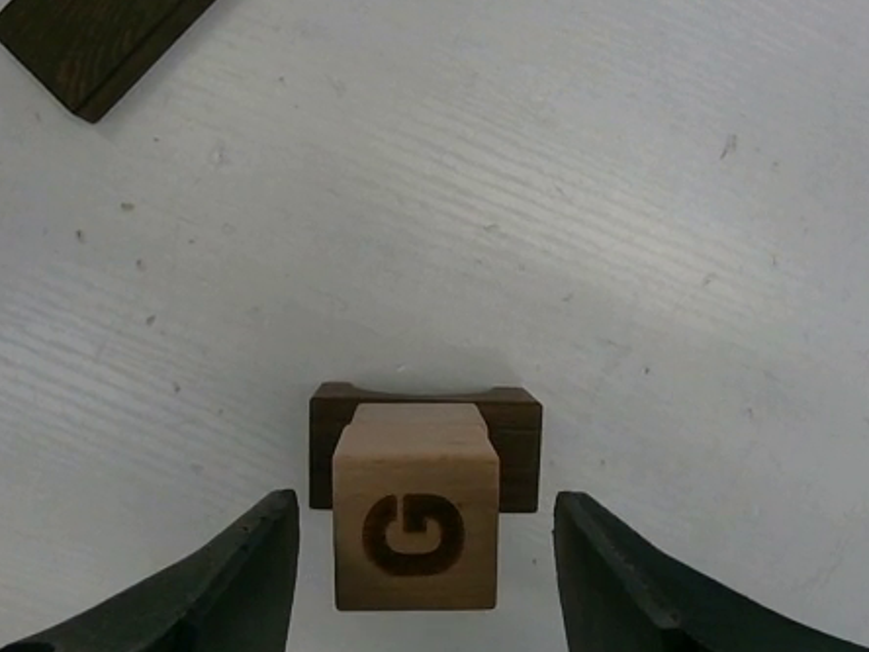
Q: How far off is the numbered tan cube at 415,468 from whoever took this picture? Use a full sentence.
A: From where the picture was taken, the numbered tan cube at 415,468 is about 13.1 cm away.
